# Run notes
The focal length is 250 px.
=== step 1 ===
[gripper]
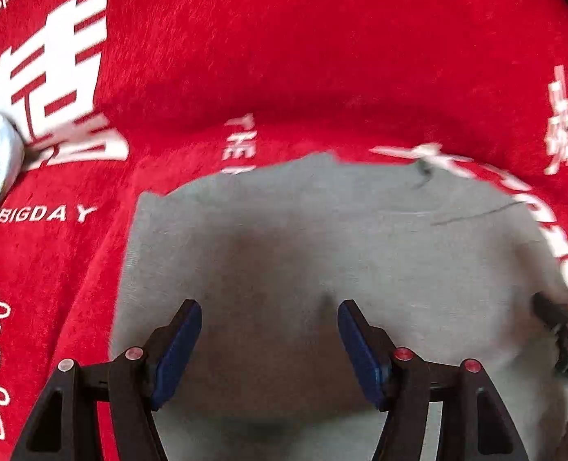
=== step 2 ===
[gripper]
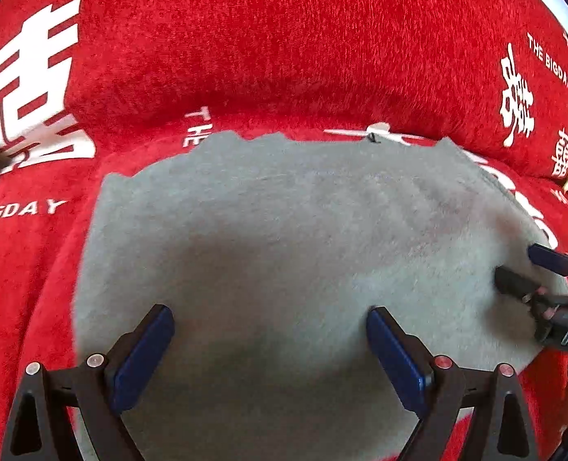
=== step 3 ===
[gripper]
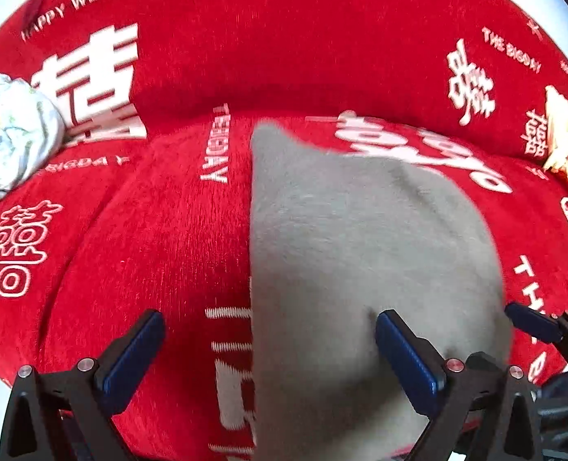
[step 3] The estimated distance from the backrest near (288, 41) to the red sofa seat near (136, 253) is sixteen inches.
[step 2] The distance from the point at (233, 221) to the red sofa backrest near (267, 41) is eight inches.
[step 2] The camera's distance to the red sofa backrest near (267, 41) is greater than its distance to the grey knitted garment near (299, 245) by two inches.
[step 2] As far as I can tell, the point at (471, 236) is seven inches from the camera.
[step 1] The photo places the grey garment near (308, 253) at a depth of seven inches.
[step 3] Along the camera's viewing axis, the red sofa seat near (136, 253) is eight inches out.
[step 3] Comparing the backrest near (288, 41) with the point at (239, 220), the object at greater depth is the backrest near (288, 41).
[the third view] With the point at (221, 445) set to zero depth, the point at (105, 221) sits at five inches.
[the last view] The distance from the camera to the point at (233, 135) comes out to fifteen inches.
